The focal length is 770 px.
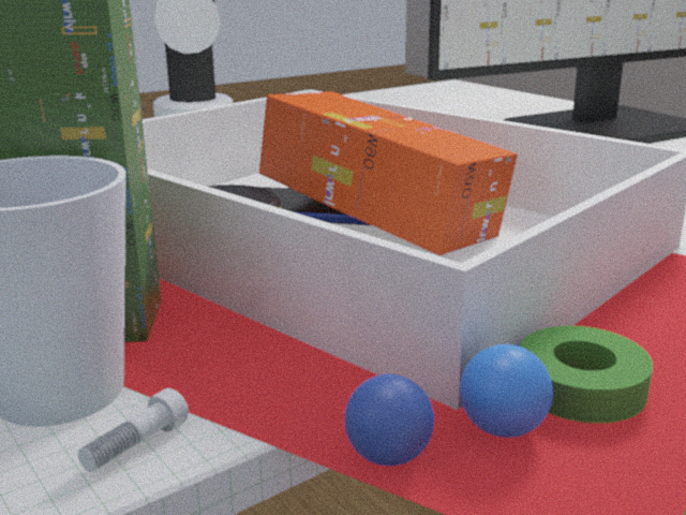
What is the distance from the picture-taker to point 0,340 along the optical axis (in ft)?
1.154

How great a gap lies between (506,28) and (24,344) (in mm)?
654

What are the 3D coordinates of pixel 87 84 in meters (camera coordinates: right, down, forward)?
(-0.130, -0.088, 0.397)

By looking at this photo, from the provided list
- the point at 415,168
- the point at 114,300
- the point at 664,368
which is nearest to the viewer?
the point at 114,300

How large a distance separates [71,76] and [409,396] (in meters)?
0.234

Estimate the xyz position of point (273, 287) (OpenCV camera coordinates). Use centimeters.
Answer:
(-4.1, 1.7, 45.5)

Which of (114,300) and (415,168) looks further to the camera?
(415,168)

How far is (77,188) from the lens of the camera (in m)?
0.403

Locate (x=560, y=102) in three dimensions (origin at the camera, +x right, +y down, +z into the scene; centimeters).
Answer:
(32.6, -23.3, 114.5)

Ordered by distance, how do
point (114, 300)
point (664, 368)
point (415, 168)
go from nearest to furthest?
1. point (114, 300)
2. point (664, 368)
3. point (415, 168)

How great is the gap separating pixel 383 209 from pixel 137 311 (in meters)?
0.207

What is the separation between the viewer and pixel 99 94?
39.9cm

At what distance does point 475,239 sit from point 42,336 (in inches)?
12.91

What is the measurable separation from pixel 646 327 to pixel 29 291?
34.4 cm

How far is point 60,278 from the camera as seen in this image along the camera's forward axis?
34.3 cm

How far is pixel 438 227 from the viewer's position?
21.32 inches

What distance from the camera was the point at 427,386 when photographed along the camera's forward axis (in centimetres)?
39.2

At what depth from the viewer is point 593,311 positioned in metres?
0.483

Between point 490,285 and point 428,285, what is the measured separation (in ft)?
0.102

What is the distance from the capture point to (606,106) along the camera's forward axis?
96.9 centimetres

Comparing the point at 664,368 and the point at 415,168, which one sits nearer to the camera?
the point at 664,368

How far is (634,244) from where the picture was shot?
20.09 inches
